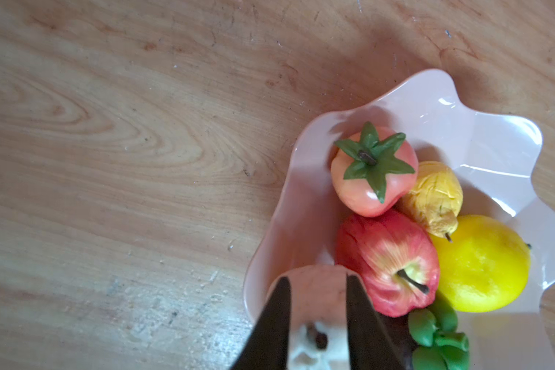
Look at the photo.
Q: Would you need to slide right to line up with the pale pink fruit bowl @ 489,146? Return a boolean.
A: true
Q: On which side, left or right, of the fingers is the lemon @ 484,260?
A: right
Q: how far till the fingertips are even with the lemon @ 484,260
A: roughly 6.0 centimetres
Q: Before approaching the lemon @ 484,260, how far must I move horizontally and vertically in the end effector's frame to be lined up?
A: 12.1 centimetres to the right, 5.7 centimetres down
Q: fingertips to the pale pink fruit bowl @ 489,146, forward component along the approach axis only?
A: roughly 12.0 centimetres
